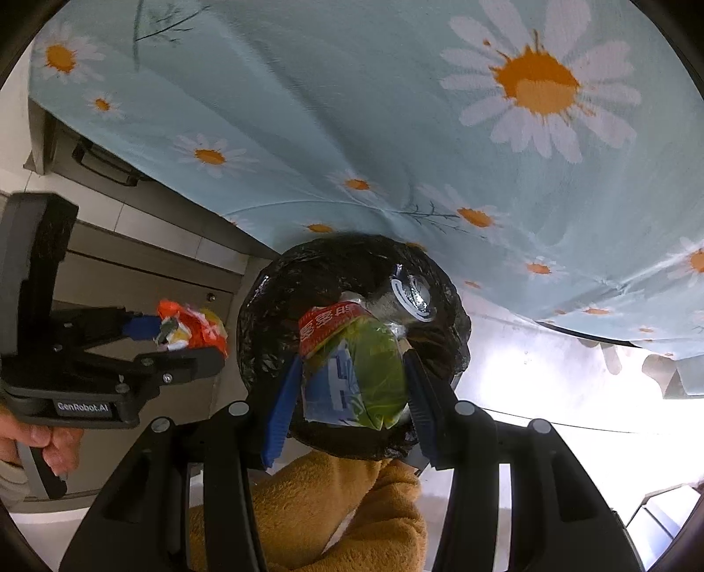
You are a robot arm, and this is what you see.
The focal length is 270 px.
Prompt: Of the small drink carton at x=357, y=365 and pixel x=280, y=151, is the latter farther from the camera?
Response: Yes.

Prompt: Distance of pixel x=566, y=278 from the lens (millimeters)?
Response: 150

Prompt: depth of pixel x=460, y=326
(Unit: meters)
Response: 0.232

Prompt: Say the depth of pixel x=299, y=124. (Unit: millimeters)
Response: 102

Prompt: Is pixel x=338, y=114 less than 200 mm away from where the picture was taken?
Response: Yes.

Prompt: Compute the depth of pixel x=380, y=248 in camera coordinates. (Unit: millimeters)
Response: 277

